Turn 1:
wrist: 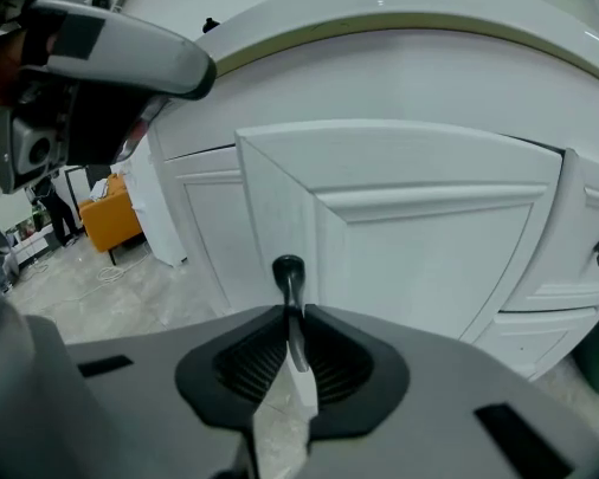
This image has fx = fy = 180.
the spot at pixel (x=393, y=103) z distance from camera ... 5 inches
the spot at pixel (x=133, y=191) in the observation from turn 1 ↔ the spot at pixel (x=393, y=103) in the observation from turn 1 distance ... 50 inches
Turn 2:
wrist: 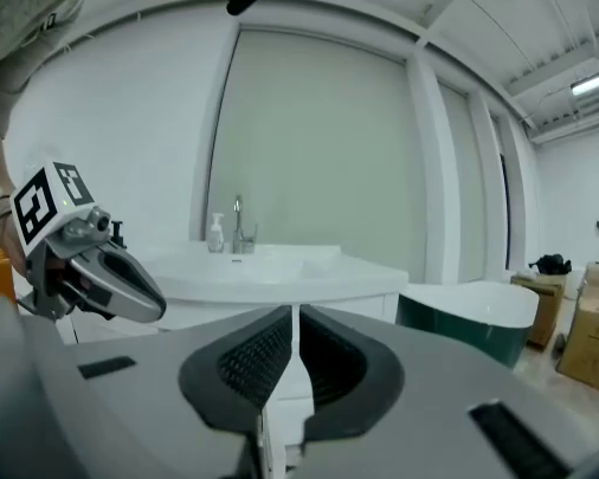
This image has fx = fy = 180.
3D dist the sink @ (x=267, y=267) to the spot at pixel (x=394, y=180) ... 41 inches
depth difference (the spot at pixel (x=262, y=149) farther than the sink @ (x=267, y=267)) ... 8 inches
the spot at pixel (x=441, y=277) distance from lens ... 44 inches
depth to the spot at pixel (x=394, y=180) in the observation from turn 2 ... 45 inches
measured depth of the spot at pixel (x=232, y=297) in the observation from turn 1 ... 17 inches
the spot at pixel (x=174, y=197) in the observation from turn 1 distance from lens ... 13 inches
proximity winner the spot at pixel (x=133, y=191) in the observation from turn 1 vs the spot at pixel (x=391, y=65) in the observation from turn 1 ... the spot at pixel (x=391, y=65) in the observation from turn 1
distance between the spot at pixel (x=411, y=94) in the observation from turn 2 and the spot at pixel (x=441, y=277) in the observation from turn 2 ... 61 inches
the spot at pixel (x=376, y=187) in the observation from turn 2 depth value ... 44 inches
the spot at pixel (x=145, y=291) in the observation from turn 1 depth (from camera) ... 33 inches
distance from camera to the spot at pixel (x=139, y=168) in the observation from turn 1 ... 28 inches
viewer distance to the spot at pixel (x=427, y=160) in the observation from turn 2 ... 45 inches
